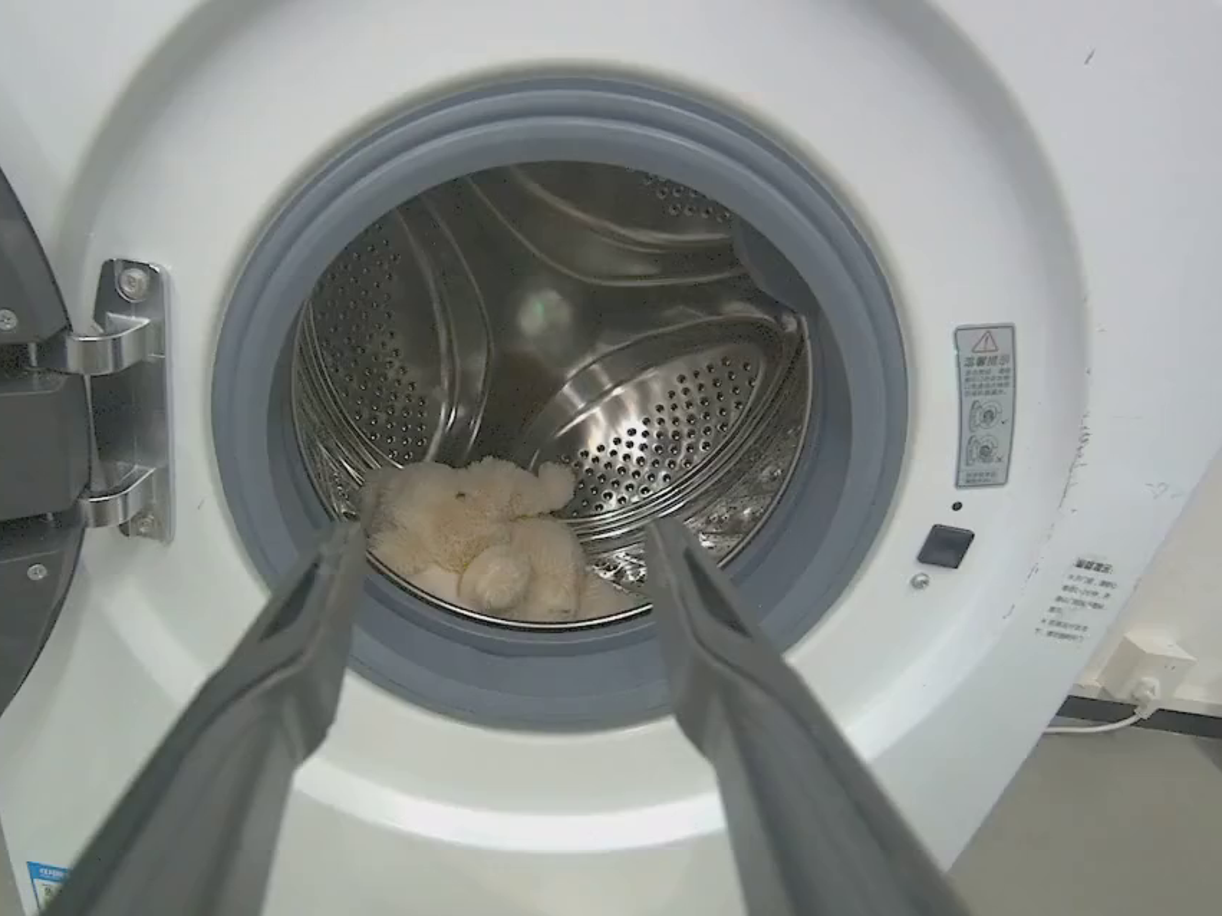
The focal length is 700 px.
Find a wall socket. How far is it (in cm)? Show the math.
Pixel: (1148, 665)
Edges: (1125, 701), (1169, 637)
Size in the image = √((1169 − 1125)² + (701 − 637)²) = 78 px
Physical size ≈ 11.4 cm
Distance from the camera = focal length × physical size / size in the image = 700 × 11.4 / 78 = 102.3 cm
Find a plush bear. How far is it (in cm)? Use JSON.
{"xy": [471, 540], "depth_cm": 54.5}
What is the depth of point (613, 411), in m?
0.74
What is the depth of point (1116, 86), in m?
0.25
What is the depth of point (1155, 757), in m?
1.01
